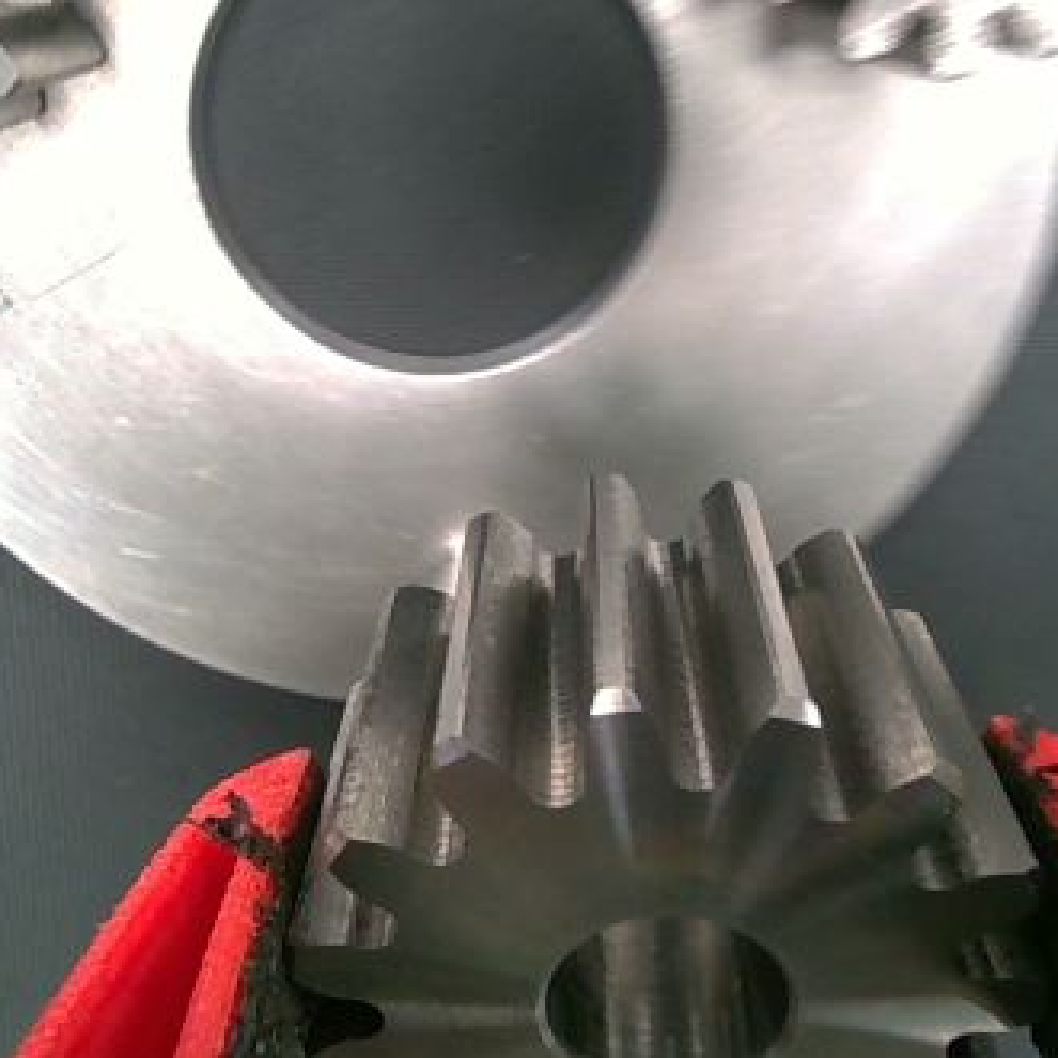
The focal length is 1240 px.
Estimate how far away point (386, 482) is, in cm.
14.2
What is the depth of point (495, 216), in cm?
13.7
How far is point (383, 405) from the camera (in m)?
0.139
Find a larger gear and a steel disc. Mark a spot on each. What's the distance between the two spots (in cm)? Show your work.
Larger gear: at (671, 883), depth: about 7.5 cm
Steel disc: at (222, 472), depth: about 14.1 cm
Difference across the image: about 5.0 cm
Depth difference = 14.1 - 7.5 = 6.6 cm
Total distance = sqrt(difference across the image^2 + depth difference^2) = sqrt(5.0^2 + 6.6^2) = 8.3 cm
